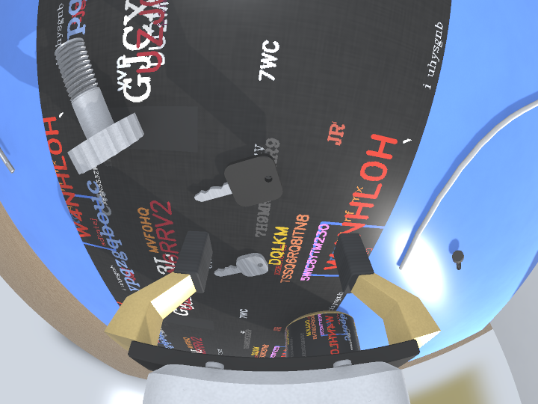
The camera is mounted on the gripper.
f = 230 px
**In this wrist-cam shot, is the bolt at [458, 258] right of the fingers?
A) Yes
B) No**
A

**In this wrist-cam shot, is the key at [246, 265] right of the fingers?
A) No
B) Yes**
A

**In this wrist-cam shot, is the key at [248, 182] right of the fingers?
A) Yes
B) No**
B

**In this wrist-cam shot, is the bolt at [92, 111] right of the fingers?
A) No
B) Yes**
A

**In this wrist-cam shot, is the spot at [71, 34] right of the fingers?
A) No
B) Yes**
A

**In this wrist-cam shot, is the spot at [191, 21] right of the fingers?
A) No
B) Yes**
A

